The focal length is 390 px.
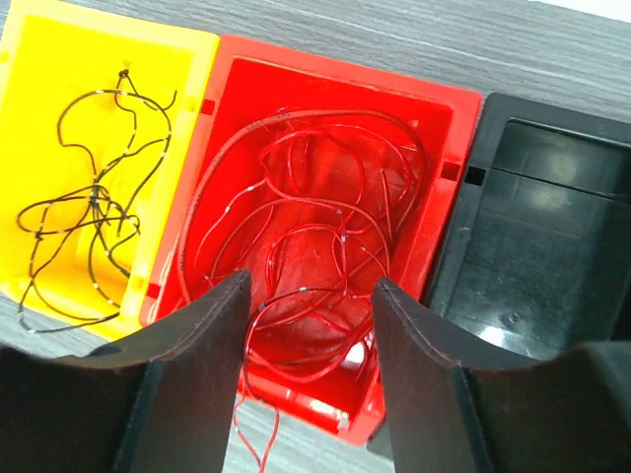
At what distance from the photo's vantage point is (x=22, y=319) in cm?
27.9

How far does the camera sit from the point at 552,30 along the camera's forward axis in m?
0.22

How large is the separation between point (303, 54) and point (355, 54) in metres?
0.09

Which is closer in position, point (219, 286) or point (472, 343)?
point (472, 343)

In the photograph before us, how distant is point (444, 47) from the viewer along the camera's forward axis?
232 millimetres

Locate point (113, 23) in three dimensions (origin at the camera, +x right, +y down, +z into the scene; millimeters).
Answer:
(-99, -104, 187)

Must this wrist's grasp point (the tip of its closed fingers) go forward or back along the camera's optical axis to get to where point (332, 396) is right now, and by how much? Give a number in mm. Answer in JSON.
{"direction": "forward", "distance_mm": 54}

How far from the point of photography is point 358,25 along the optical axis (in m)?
0.24

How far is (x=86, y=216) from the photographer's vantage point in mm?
265

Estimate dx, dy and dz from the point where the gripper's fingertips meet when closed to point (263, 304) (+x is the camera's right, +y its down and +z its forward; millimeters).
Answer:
(-30, 25, 91)

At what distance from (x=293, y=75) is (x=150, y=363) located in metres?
0.14

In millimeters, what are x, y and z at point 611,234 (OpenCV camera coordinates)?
(161, -1, 209)

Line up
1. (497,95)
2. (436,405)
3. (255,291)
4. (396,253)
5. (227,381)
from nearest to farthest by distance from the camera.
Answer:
(436,405) → (227,381) → (497,95) → (396,253) → (255,291)

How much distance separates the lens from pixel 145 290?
179mm

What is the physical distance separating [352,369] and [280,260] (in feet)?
0.26

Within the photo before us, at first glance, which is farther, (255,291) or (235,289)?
(255,291)

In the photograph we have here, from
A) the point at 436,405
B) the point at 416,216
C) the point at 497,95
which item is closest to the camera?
the point at 436,405

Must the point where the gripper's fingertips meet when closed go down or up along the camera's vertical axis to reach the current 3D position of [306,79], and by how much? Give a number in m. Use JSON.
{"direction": "up", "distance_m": 0.088}

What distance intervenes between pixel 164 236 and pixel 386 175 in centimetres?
12.8

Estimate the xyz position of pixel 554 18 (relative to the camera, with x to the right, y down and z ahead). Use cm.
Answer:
(13.8, -12.7, 22.2)

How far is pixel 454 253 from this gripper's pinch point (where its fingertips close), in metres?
0.06

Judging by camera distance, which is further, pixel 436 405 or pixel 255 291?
pixel 255 291

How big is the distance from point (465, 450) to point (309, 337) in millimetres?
179

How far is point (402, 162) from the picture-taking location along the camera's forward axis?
0.21 meters

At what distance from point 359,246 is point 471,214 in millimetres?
92

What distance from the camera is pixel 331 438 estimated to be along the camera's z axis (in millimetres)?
238

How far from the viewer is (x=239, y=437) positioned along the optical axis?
250 millimetres
